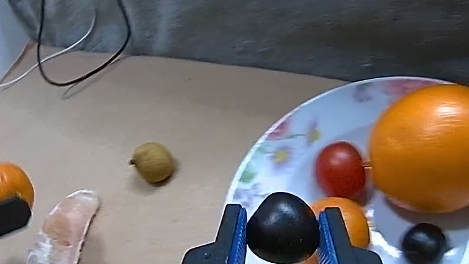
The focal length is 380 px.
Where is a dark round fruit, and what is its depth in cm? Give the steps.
Pixel: (282, 227)
Edge pixels: (255, 210), (314, 253)
Span in pixels = √((314 − 255)² + (253 − 210)²) = 73 px
Real span ≈ 2.3 cm
Depth = focal length × real span / span in pixels = 380 × 2.3 / 73 = 12.0 cm
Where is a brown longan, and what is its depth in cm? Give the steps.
Pixel: (153, 163)
Edge pixels: (139, 175), (170, 150)
Span in pixels = √((170 − 139)² + (175 − 150)²) = 40 px
Real span ≈ 2.7 cm
Depth = focal length × real span / span in pixels = 380 × 2.7 / 40 = 25.6 cm
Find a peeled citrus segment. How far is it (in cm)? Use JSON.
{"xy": [58, 249], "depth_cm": 22.0}
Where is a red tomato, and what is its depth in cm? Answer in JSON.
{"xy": [341, 169], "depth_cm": 20.1}
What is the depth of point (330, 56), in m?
0.28
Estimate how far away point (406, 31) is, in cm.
22.9
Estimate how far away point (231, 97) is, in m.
0.30
